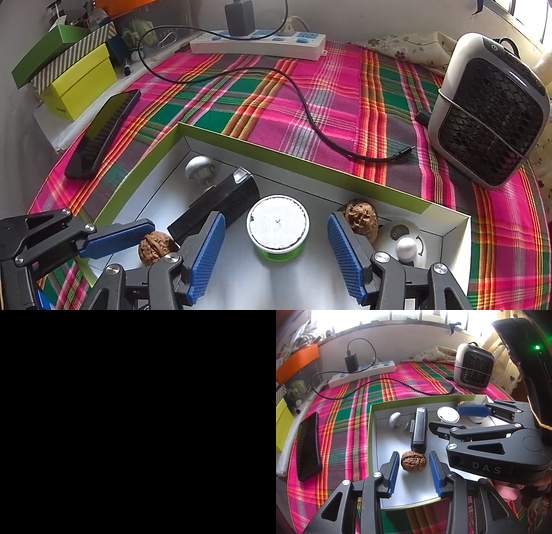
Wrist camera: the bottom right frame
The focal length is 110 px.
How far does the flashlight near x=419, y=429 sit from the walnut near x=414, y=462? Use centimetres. 4.5 centimetres
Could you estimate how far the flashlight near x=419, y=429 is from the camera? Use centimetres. 13.6 centimetres
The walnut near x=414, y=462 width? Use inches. 1.1 inches
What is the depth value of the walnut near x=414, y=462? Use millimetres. 109 millimetres
